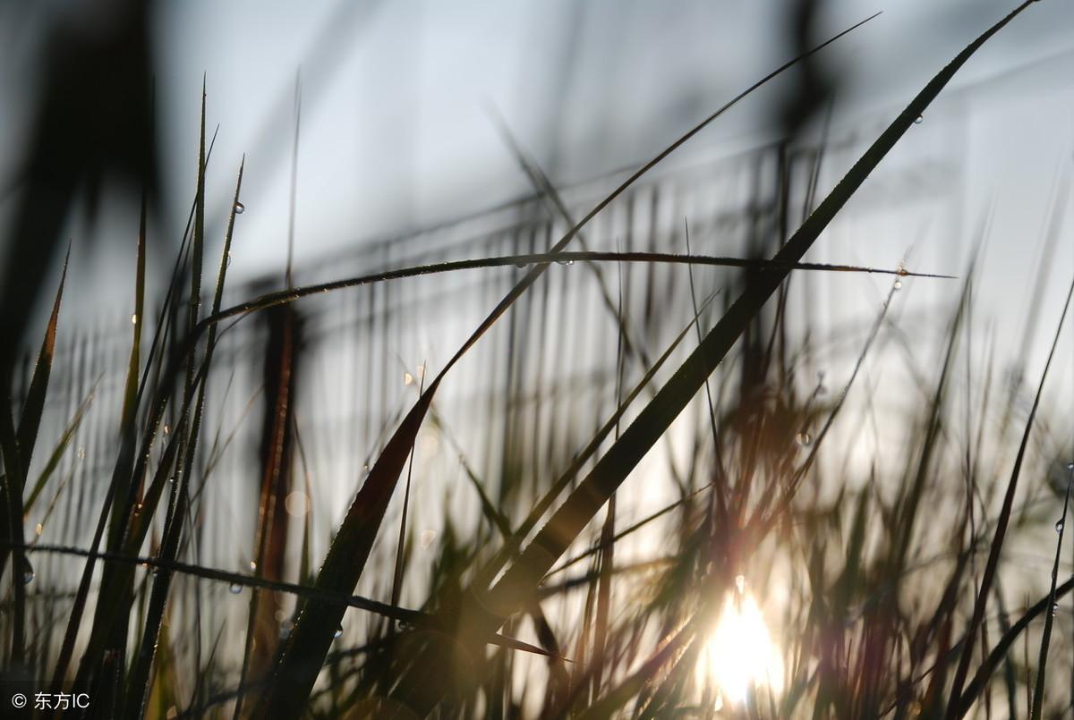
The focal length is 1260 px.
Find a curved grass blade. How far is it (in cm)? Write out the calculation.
Position in the image: (59, 450)
Edges: (22, 513), (100, 379)
Apparent span = √((100 - 22)² + (513 - 379)²) = 155 px
Real span ≈ 3.0 cm
Depth = focal length × real span / apparent span = 1260 × 3.0 / 155 = 24.4 cm
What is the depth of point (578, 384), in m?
0.36
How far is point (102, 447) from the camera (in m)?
0.35
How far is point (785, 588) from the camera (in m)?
0.34
